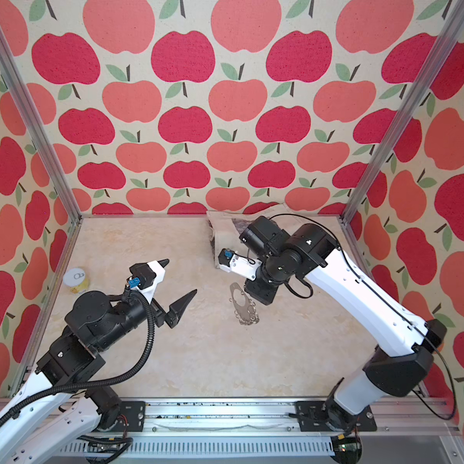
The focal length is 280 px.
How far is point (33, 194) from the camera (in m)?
0.977
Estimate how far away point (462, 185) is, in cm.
72.3
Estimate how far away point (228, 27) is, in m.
0.783
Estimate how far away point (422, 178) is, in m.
0.858
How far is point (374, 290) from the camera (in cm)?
44.4
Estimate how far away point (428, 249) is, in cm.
81.9
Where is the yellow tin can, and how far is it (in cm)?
(75, 278), 97.2 cm
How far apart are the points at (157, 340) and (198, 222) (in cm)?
52.8
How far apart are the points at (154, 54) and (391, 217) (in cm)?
94.0
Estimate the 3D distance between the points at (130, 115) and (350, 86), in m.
0.708
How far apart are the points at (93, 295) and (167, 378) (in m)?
0.479
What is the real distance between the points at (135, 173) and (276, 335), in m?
0.789
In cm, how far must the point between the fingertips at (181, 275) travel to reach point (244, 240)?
15.3
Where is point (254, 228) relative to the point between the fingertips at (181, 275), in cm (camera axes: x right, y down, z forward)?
14.3, -9.8, -6.1
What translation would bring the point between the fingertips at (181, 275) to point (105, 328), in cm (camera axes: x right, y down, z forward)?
-11.8, 7.0, -13.6
